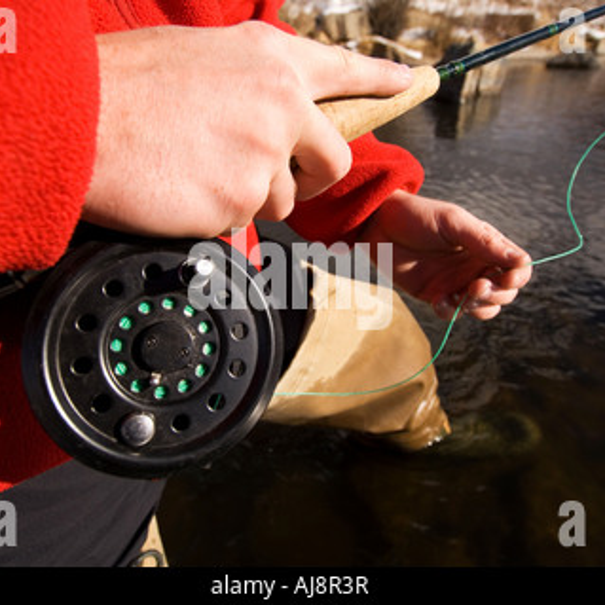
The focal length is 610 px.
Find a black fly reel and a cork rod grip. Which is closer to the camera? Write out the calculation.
Black fly reel: pixel (150, 353), depth: about 21.6 cm
Cork rod grip: pixel (380, 107), depth: about 26.6 cm
Compare the depths: 21.6 < 26.6
Closer to the camera: black fly reel
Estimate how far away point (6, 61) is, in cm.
15.3
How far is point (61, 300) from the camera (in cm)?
20.7
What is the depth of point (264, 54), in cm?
19.4
